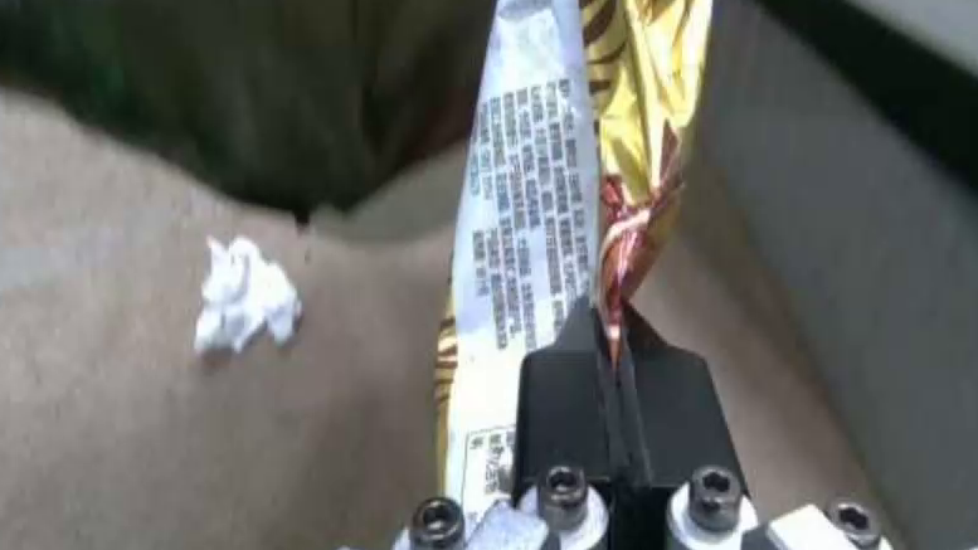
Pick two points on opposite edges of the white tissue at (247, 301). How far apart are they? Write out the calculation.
Real size: about 9.5 cm
Edges: (247, 238), (247, 344)
Size in pixels = 344 - 238 = 106 px
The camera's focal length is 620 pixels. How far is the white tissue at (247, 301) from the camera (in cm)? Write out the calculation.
Distance = focal length * real size / size in pixels = 620 * 9.5 / 106 = 55.6 cm
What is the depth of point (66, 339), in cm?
52.5
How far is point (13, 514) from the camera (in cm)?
44.2
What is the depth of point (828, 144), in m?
0.483
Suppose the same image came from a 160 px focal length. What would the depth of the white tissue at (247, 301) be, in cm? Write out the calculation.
Distance = focal length * real size / size in pixels = 160 * 9.5 / 106 = 14.3 cm
